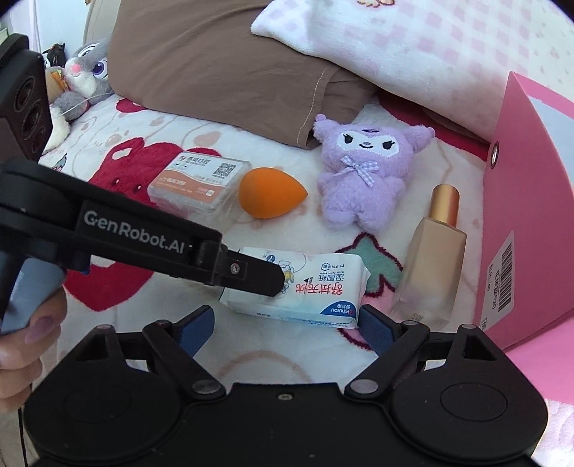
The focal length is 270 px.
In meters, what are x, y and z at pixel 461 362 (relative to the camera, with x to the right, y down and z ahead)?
(0.050, 0.032, 0.058)

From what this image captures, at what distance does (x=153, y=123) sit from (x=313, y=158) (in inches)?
11.16

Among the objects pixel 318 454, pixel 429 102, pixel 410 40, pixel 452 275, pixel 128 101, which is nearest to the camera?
pixel 318 454

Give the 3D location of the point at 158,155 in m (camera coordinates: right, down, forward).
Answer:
(-0.156, -0.115, 0.289)

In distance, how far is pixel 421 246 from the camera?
14.8 centimetres

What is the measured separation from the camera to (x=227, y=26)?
24.7 cm

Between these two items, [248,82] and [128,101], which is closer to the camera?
[248,82]

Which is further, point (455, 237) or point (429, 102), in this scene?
point (429, 102)

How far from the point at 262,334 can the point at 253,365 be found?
0.020 meters

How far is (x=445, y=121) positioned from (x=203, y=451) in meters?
0.323

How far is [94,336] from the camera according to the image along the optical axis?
7.2 cm

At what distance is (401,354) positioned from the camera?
7.0 cm

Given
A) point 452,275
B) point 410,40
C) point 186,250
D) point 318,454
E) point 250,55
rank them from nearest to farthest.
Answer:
point 318,454, point 186,250, point 452,275, point 410,40, point 250,55

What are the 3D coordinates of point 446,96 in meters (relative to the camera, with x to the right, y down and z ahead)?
(0.152, -0.144, 0.187)

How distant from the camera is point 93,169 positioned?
319 millimetres

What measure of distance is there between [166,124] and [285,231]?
27.8 centimetres

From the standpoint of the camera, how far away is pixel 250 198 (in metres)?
0.199

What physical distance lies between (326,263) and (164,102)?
0.378 metres

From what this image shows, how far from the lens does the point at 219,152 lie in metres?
0.271

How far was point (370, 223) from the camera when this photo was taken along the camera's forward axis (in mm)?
170

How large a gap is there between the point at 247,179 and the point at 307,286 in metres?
0.102

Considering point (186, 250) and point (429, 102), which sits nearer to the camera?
point (186, 250)

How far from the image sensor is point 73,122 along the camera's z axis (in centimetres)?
48.9
